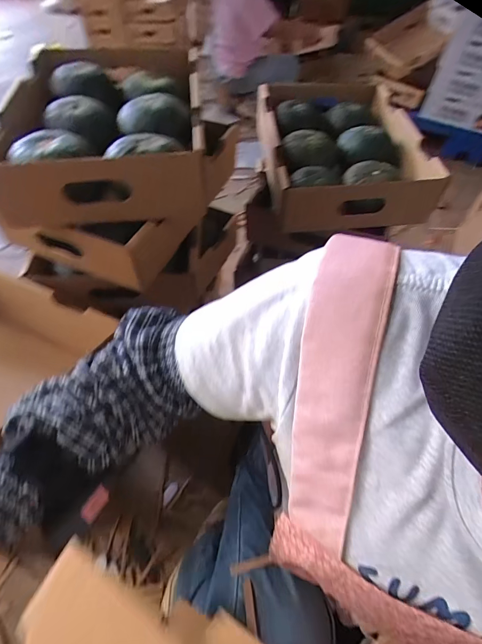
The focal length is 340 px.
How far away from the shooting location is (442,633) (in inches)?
8.40

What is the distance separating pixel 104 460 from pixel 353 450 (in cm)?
19.9

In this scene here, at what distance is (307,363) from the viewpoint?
7.57 inches

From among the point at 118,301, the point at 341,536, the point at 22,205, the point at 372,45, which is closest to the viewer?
the point at 341,536

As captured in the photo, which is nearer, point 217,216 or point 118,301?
point 118,301

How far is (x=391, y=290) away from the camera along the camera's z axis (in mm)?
175

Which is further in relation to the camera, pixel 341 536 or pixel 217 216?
pixel 217 216

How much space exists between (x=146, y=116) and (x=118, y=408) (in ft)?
1.344

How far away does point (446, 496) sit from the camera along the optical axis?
0.186m

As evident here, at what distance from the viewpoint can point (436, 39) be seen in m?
1.281

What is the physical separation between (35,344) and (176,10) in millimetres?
1740

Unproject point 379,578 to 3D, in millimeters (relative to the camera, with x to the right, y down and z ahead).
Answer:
(93, 171, 227)

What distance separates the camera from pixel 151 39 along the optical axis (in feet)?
5.233

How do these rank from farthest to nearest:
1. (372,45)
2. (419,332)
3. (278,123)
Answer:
(372,45) → (278,123) → (419,332)

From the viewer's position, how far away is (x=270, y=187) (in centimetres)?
68.2

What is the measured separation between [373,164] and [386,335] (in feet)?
1.642

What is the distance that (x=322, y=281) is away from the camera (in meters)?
0.187

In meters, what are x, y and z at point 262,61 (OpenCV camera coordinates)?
(0.091, -1.128, 1.473)

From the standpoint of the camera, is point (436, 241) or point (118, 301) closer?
point (118, 301)

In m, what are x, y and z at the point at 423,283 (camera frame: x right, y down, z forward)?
(0.094, -0.020, 0.175)

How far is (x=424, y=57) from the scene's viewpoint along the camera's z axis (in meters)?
1.320

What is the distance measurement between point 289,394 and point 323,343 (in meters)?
0.045

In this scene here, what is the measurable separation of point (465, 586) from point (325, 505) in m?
0.088
